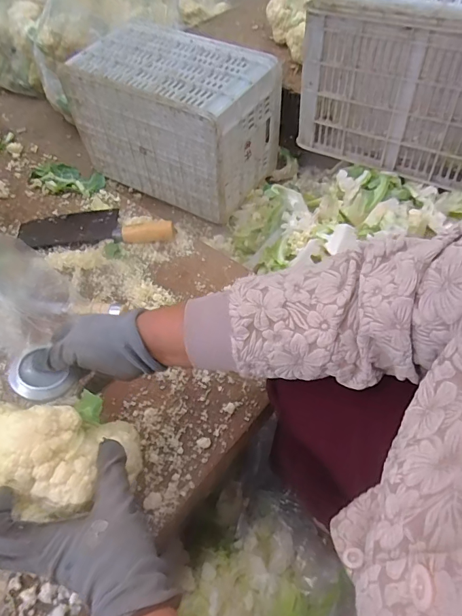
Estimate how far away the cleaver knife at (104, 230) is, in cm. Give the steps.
Edge pixels: (17, 232), (172, 224)
True size parallel to the image plane ≈ 25.8 cm
Size in the image = √((172 - 17)² + (232 - 224)²) = 155 px
Focal length ≈ 420 px
Distance from the camera = focal length · true size / size in the image = 420 · 25.8 / 155 = 69.9 cm
